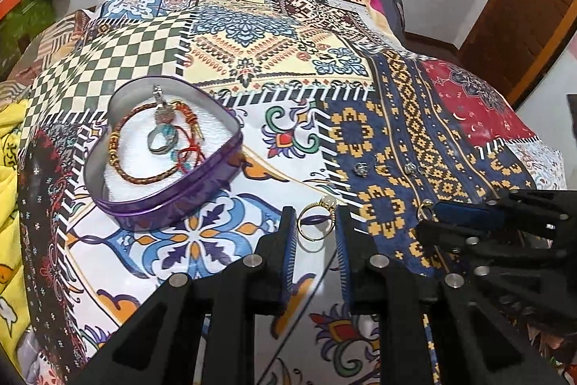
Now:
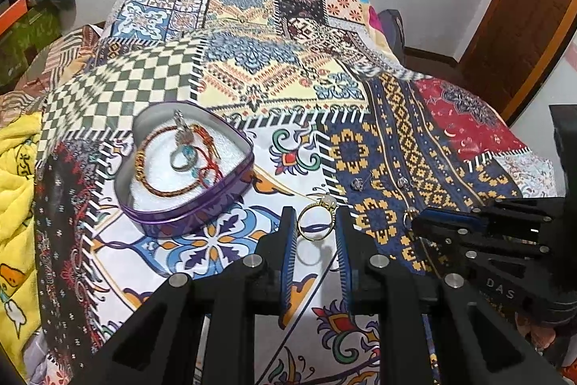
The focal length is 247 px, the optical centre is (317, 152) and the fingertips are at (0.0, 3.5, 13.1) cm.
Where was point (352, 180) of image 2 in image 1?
[355, 164]
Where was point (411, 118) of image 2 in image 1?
[418, 98]
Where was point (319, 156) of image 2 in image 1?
[318, 136]
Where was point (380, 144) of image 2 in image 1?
[386, 126]
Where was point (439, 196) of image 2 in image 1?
[449, 184]
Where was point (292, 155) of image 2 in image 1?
[288, 136]
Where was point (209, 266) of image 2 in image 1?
[189, 265]
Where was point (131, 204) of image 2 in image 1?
[106, 194]
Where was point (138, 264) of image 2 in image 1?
[112, 261]
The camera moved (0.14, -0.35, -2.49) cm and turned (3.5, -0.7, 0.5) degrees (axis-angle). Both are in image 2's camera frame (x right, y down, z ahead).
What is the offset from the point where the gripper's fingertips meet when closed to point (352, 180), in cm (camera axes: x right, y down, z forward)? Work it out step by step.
Match in image 1: (355, 164)
Lens distortion: small
Without the rotation = (355, 164) rotated by (-3.5, 0.7, -0.5) degrees = (358, 179)
Shift in x = 358 - 352 = 6 px, too small to triangulate
Estimated depth ≈ 21.8 cm
Right of the camera = (x - centre x) × depth / focal length = (352 - 317) × 21.8 / 247 = 3.1 cm
Down from the camera = (y - centre y) × depth / focal length = (180 - 152) × 21.8 / 247 = 2.5 cm
From the fingertips = (right, down, depth) - fingertips = (3.1, 2.5, 21.8) - (0.0, 3.5, 13.1) = (3.1, -1.0, 8.7) cm
Is that point where the fingertips would close? no
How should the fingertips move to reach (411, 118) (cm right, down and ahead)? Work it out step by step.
Match in image 1: (418, 98)
Lens distortion: small
Without the rotation = (418, 98) rotated by (-3.5, 0.7, -0.5) degrees = (420, 113)
Shift in x = 420 - 411 = 9 px, too small to triangulate
Estimated depth ≈ 26.9 cm
Right of the camera ≈ 10.8 cm
Down from the camera ≈ -3.9 cm
From the fingertips = (right, down, depth) - fingertips = (10.8, -3.9, 26.9) - (0.0, 3.5, 13.1) = (10.8, -7.4, 13.8) cm
Is that point where the fingertips would close? no
